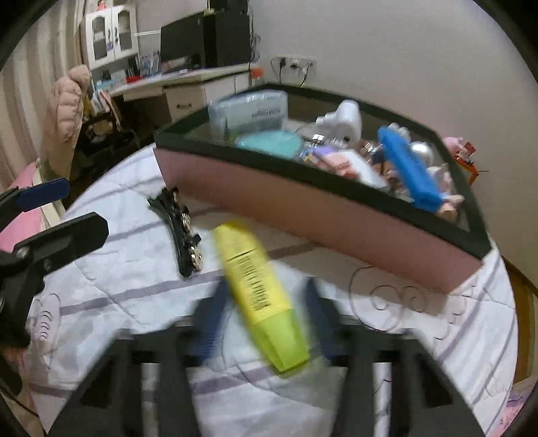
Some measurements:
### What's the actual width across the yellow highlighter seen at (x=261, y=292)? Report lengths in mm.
27 mm

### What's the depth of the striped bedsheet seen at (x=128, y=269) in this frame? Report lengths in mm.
128 mm.

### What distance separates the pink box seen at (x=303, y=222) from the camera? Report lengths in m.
The pink box seen at (x=303, y=222) sits about 0.138 m away.

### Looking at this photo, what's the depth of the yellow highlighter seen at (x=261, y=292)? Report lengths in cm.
About 10.8 cm.

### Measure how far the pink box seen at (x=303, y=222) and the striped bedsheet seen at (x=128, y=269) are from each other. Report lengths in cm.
Straight line: 13.2 cm.

